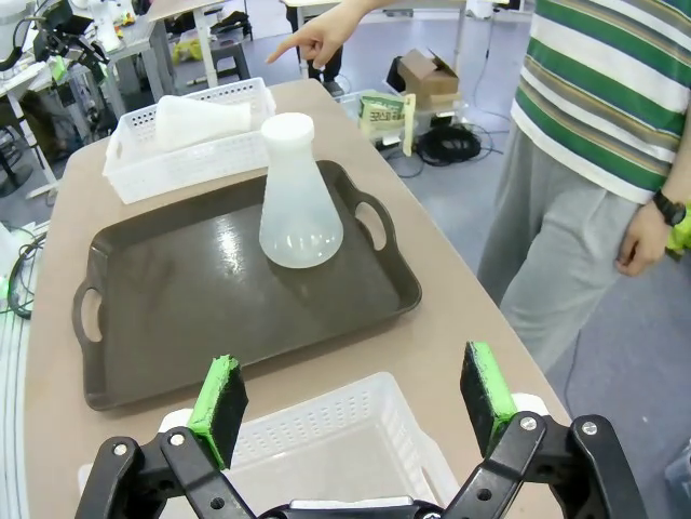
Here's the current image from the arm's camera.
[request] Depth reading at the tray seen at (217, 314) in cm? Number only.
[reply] 43.1
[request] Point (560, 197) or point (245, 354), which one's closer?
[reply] point (245, 354)
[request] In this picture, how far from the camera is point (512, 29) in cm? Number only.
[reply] 390.5
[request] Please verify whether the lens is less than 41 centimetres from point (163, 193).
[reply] Nope
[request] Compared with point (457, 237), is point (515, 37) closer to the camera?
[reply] Nope
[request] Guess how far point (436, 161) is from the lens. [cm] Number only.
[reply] 204.3
